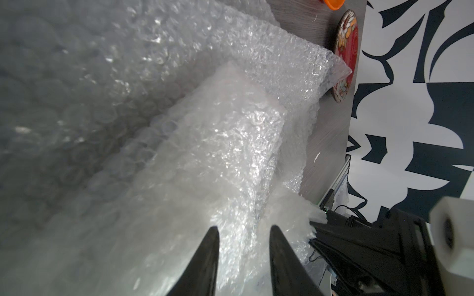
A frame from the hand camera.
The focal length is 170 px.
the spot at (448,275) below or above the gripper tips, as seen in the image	Below.
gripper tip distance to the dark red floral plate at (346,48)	40 centimeters.
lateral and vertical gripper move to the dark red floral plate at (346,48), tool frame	Right by 22 centimeters / up by 10 centimeters.
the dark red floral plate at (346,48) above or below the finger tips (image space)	Above.
